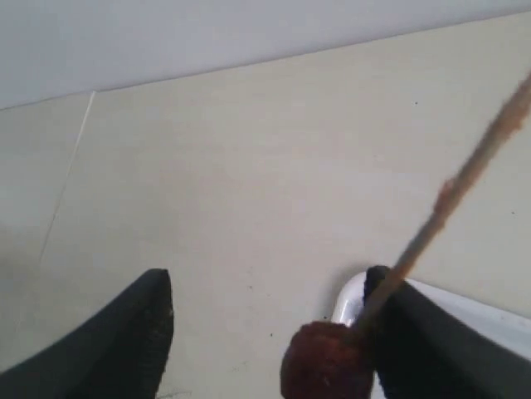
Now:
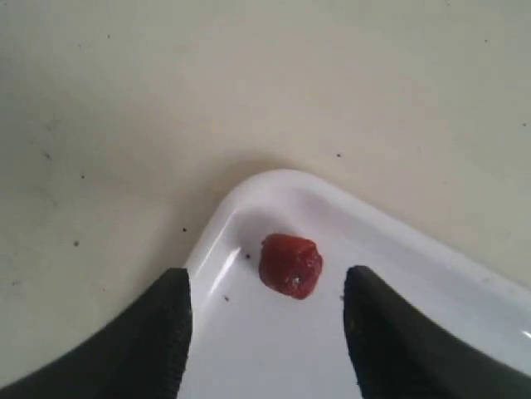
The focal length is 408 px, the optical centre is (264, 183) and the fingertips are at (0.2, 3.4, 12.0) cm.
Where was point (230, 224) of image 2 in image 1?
[346, 308]
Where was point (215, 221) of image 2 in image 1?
[337, 308]
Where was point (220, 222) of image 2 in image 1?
[340, 308]
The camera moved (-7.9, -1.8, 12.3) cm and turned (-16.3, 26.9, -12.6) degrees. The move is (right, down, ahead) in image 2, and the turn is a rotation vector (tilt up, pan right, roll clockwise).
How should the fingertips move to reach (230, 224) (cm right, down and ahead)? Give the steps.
Match in image 1: (346, 308)
Lens distortion: small
Corrected for the turn = (346, 308) rotated by (16.3, -26.9, 12.6) degrees = (135, 182)
Shift in x = 135 − 230 = -95 px
Pixels from centre = 135 − 264 = -129 px
Depth = (focal length × move right − pixels from centre × move ahead) ÷ shift = (408 × (-7.9) − (-129) × 12.3) ÷ (-95) = (-3223.2 − (-1586.7)) ÷ (-95) = -1636.5 ÷ (-95) = 17.2 cm
Right of the camera = (x − centre x) × depth ÷ focal length = (230 − 264) × 17.2 ÷ 408 = -1.4 cm
Down from the camera = (y − centre y) × depth ÷ focal length = (224 − 183) × 17.2 ÷ 408 = 1.7 cm
Offset = (right, down, depth) − fingertips = (-1.4, 1.7, 17.2) − (0.2, 3.4, 12.0) = (-1.6, -1.7, 5.2) cm
Would closing now pinch that exact spot? no
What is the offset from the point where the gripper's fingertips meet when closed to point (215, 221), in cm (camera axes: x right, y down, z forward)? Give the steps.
Match in image 1: (337, 308)
Lens distortion: small
Corrected for the turn = (337, 308) rotated by (16.3, -26.9, 12.6) degrees = (126, 181)
Shift in x = 126 − 215 = -89 px
Pixels from centre = 126 − 264 = -138 px
Depth = (focal length × move right − pixels from centre × move ahead) ÷ shift = (408 × (-7.9) − (-138) × 12.3) ÷ (-89) = (-3223.2 − (-1697.4)) ÷ (-89) = -1525.8 ÷ (-89) = 17.1 cm
Right of the camera = (x − centre x) × depth ÷ focal length = (215 − 264) × 17.1 ÷ 408 = -2.1 cm
Down from the camera = (y − centre y) × depth ÷ focal length = (221 − 183) × 17.1 ÷ 408 = 1.6 cm
Offset = (right, down, depth) − fingertips = (-2.1, 1.6, 17.1) − (0.2, 3.4, 12.0) = (-2.3, -1.8, 5.1) cm
Would closing now pinch that exact spot? no
